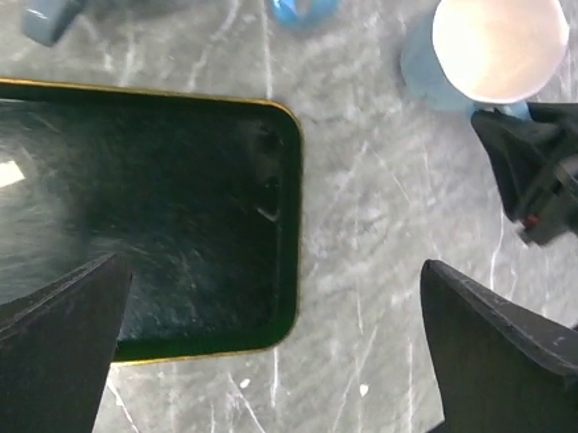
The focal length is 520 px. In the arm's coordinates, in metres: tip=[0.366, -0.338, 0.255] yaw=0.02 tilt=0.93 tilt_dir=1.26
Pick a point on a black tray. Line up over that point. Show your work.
Black tray: at (180, 182)
Going straight down, the gripper lands at: (156, 225)
Offset right in the picture: about 0.017 m
Offset up in the picture: about 0.031 m
Picture right, in the arm's axes = (cos(yaw), sin(yaw)) = (cos(0.02), sin(0.02)) = (1.000, 0.020)
Picture up, in the arm's axes = (-sin(yaw), cos(yaw)) = (-0.020, 1.000)
Move = offset right * picture right + offset up * picture up = 0.017 * (1.000, 0.020) + 0.031 * (-0.020, 1.000) = (0.016, 0.031) m
New position = tip + move = (0.366, -0.338) + (0.016, 0.031) = (0.382, -0.307) m
Distance to move = sqrt(0.016^2 + 0.031^2) = 0.035 m
Lined up to begin with (within 0.02 m)? 0.035 >= 0.02, so no
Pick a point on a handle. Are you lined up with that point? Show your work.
Handle: at (56, 1)
Going straight down, the gripper lands at: (156, 225)
Offset right in the picture: about -0.062 m
Offset up in the picture: about 0.113 m
Picture right, in the arm's axes = (cos(yaw), sin(yaw)) = (cos(0.02), sin(0.02)) = (1.000, 0.020)
Picture up, in the arm's axes = (-sin(yaw), cos(yaw)) = (-0.020, 1.000)
Move = offset right * picture right + offset up * picture up = -0.062 * (1.000, 0.020) + 0.113 * (-0.020, 1.000) = (-0.064, 0.112) m
New position = tip + move = (0.366, -0.338) + (-0.064, 0.112) = (0.302, -0.226) m
Distance to move = sqrt((-0.064)^2 + 0.112^2) = 0.129 m
Lined up (within 0.02 m)? 0.129 >= 0.02, so no
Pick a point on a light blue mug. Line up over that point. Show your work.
Light blue mug: at (487, 50)
Going straight down, the gripper lands at: (156, 225)
Offset right in the picture: about 0.201 m
Offset up in the picture: about 0.120 m
Picture right, in the arm's axes = (cos(yaw), sin(yaw)) = (cos(0.02), sin(0.02)) = (1.000, 0.020)
Picture up, in the arm's axes = (-sin(yaw), cos(yaw)) = (-0.020, 1.000)
Move = offset right * picture right + offset up * picture up = 0.201 * (1.000, 0.020) + 0.120 * (-0.020, 1.000) = (0.199, 0.124) m
New position = tip + move = (0.366, -0.338) + (0.199, 0.124) = (0.565, -0.214) m
Distance to move = sqrt(0.199^2 + 0.124^2) = 0.234 m
Lined up to begin with (within 0.02 m)? 0.234 >= 0.02, so no
